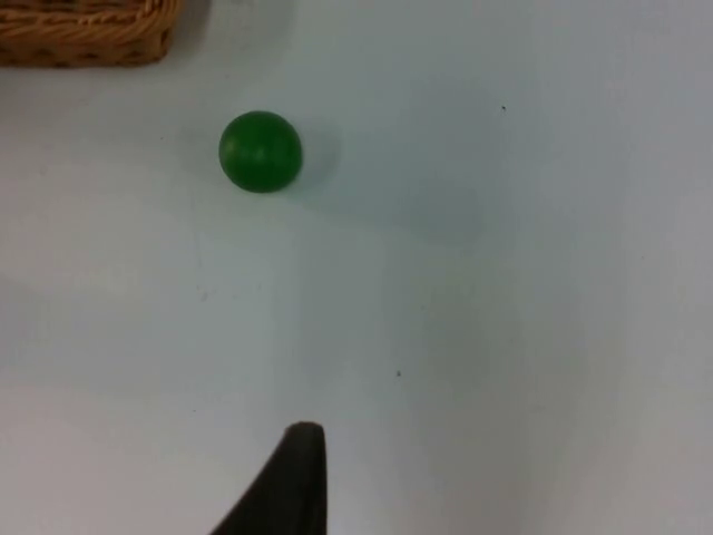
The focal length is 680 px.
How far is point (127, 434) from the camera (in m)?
0.35
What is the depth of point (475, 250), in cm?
38.0
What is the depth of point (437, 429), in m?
0.35
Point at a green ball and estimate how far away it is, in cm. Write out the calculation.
Location: (259, 153)
Edge pixels: (218, 152), (302, 152)
Apparent size = 302 - 218 = 84 px
Real size: about 4.5 cm
Distance from the camera = focal length * real size / apparent size = 680 * 4.5 / 84 = 36.4 cm
